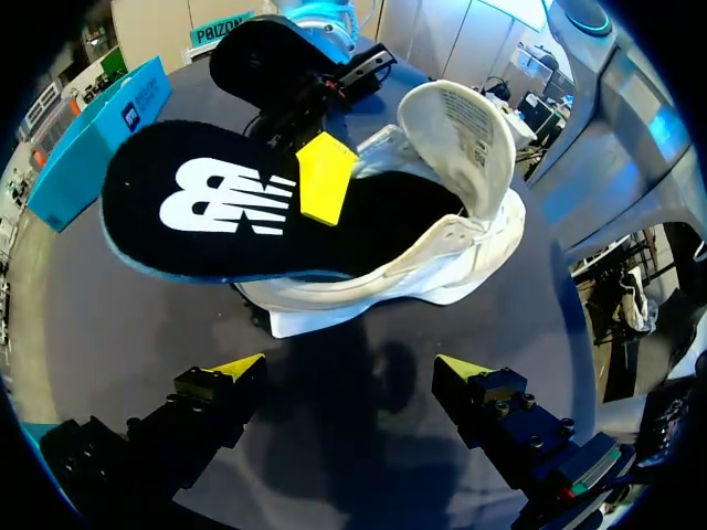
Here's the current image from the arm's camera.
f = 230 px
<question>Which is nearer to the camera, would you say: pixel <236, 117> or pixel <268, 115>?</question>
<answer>Pixel <268, 115>, by the look of it.</answer>
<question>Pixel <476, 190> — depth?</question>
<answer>Estimated at 12.0 cm.</answer>
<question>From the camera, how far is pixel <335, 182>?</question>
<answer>Around 9.9 cm.</answer>
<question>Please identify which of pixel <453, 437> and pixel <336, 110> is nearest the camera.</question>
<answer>It looks like pixel <336, 110> is nearer.</answer>
